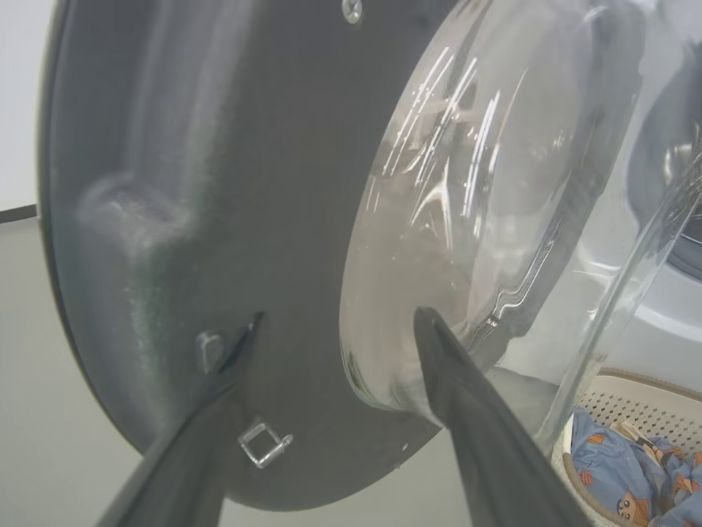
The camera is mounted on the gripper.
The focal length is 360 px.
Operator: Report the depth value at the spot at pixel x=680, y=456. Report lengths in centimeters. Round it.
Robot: about 50 cm
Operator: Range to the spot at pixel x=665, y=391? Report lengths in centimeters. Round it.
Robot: about 50 cm
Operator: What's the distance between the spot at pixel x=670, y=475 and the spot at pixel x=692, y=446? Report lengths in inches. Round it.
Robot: about 3 in
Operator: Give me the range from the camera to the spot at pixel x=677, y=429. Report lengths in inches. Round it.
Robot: about 20 in
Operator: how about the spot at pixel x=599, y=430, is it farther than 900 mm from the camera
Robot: no
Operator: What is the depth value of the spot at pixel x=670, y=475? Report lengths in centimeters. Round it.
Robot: about 46 cm
